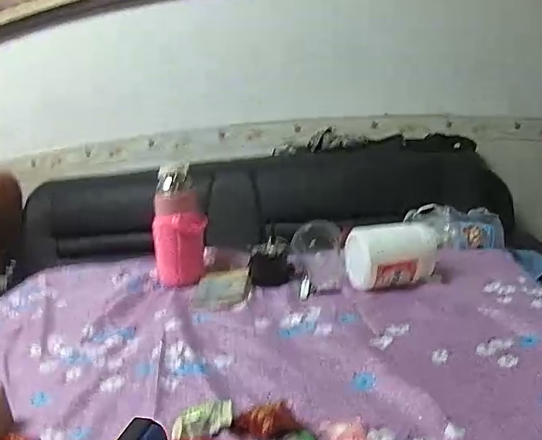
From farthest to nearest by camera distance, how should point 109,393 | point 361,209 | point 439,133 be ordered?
point 439,133 → point 361,209 → point 109,393

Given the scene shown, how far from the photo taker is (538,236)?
6.115 ft

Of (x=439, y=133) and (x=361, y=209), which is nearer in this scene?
(x=361, y=209)

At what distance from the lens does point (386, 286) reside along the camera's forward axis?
664 mm

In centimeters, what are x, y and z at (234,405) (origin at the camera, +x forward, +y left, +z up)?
(43.5, 3.9, -17.3)

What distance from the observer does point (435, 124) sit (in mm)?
1836

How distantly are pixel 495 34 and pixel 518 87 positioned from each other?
0.248 metres

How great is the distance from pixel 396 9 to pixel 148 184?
1.177 metres

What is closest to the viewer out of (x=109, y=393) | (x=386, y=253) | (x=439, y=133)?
(x=109, y=393)

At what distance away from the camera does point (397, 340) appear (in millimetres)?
518

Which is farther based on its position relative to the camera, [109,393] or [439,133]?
[439,133]

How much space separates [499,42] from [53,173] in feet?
6.509

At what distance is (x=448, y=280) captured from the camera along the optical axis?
2.219 feet

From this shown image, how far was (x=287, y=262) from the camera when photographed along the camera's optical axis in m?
0.750

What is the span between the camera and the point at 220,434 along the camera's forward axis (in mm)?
385

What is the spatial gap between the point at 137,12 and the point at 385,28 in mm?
1021

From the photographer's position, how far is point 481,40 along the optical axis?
175.0 cm

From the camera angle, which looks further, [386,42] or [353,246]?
[386,42]

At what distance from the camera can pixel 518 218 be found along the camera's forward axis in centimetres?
185.9

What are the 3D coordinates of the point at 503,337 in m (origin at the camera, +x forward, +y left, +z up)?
(0.484, -0.259, -0.129)

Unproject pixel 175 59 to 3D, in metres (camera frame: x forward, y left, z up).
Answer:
(1.885, 0.407, 0.659)

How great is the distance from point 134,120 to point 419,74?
1173mm

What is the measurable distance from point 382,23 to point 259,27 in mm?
486
